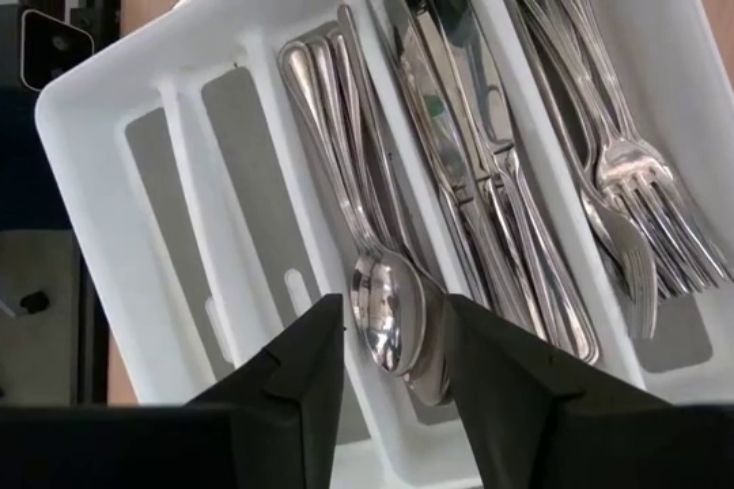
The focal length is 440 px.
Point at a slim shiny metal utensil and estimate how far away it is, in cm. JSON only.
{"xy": [388, 300], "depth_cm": 20.8}
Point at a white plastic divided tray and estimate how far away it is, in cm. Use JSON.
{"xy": [267, 266], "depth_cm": 26.4}
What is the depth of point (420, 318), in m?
0.205
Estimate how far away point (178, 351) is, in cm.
26.9
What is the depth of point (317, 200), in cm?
23.9
